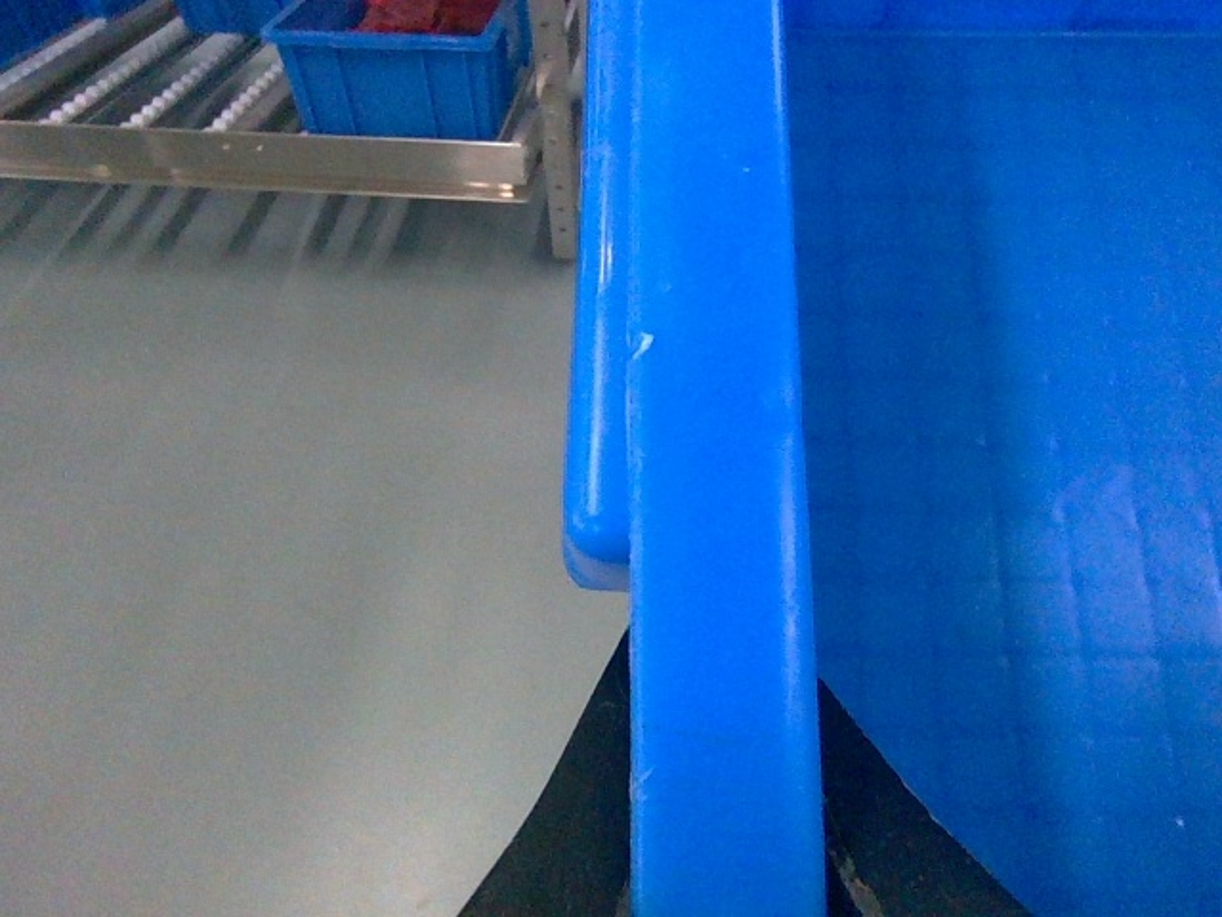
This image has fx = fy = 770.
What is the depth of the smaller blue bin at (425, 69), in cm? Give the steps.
True size ≈ 36.9 cm
Edge pixels: (287, 69), (516, 69)
Apparent size = 516 - 287 = 229 px
Depth = focal length * true size / apparent size = 770 * 36.9 / 229 = 124.1 cm
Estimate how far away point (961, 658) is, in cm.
21.3
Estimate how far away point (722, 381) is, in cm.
6.7
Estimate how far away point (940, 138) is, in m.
0.256
